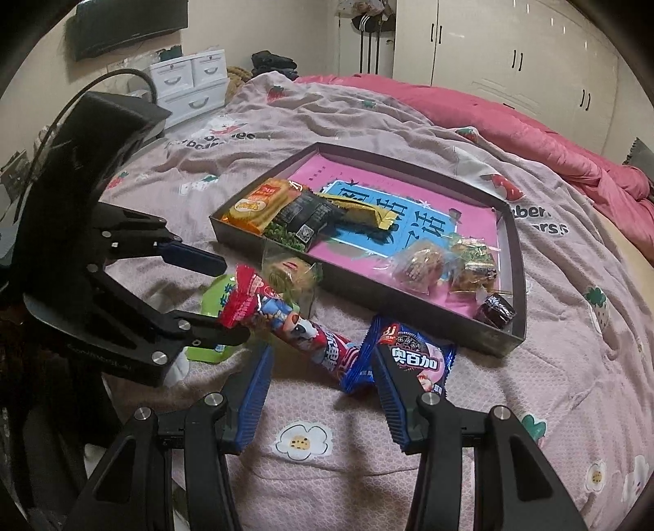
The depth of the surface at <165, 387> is 0.153 m.
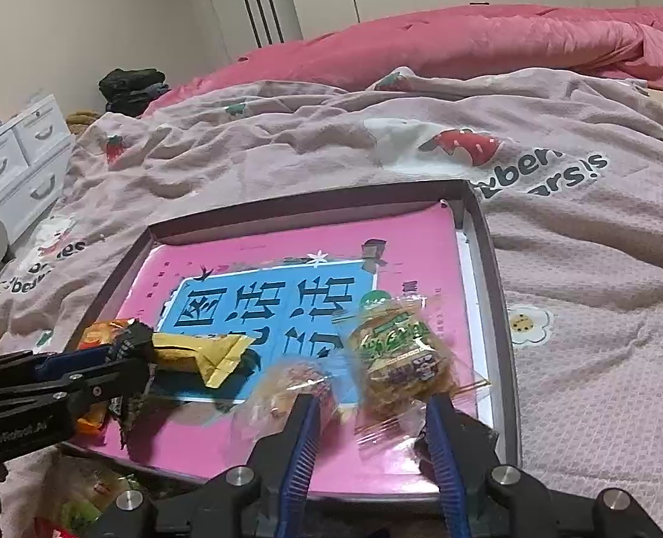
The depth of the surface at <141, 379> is 0.191 m.
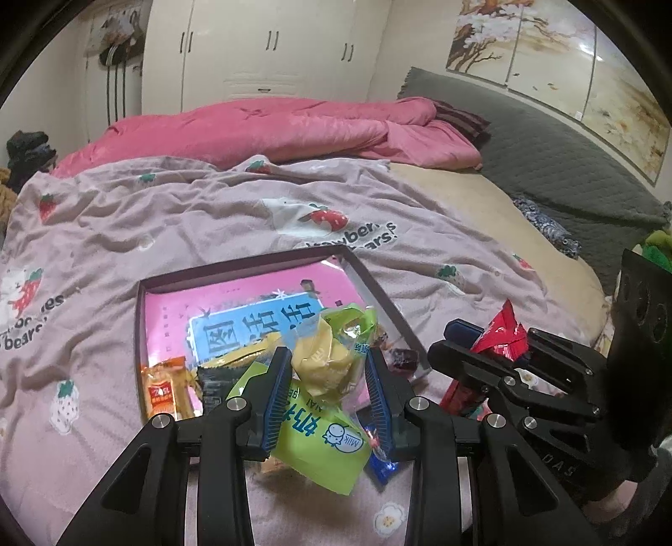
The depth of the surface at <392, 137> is 0.913 m.
